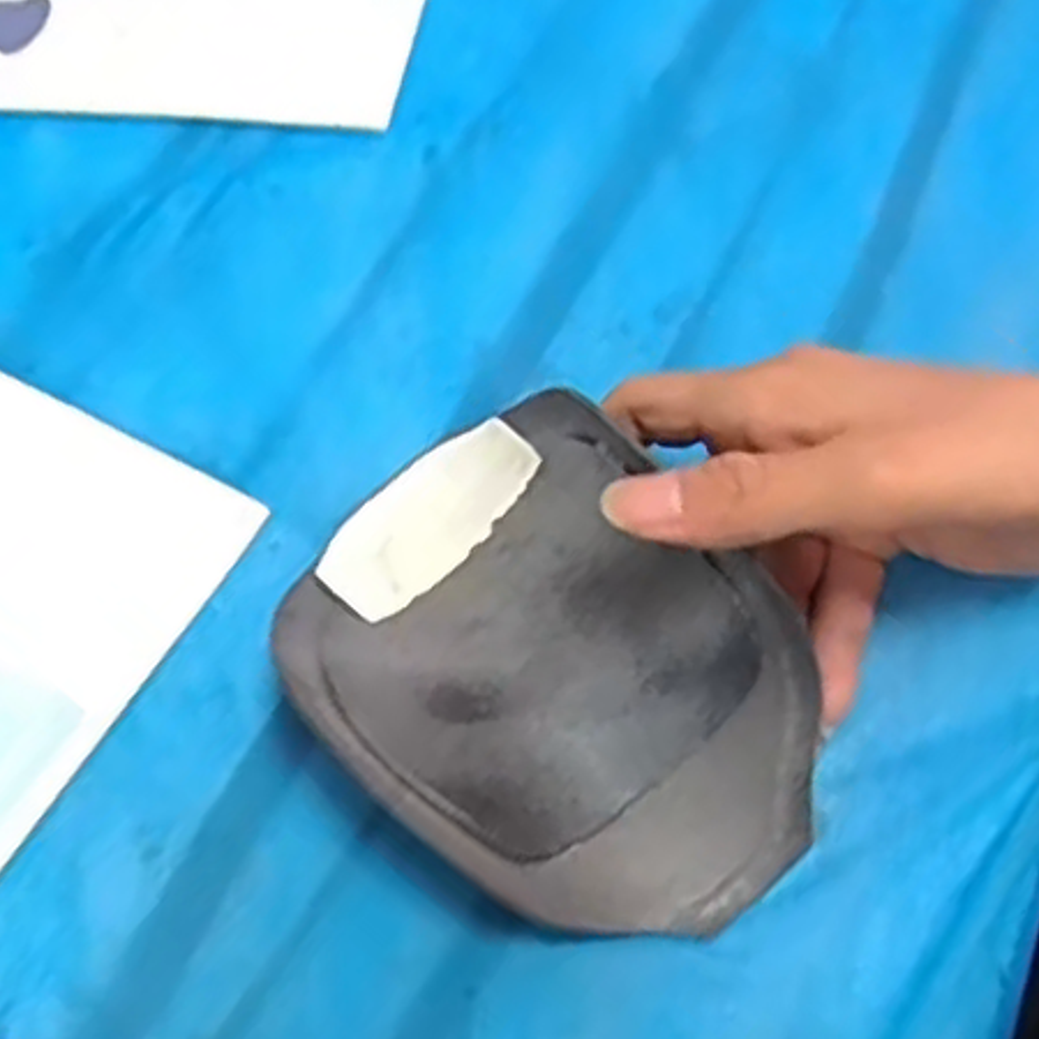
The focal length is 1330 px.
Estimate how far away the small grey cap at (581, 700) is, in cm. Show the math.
Endpoints: (372, 494), (776, 884)
True size ≈ 14.0 cm
Apparent size = sqrt((776 - 372)^2 + (884 - 494)^2) = 562 px
Distance from the camera = focal length * true size / apparent size = 1330 * 14.0 / 562 = 33.1 cm
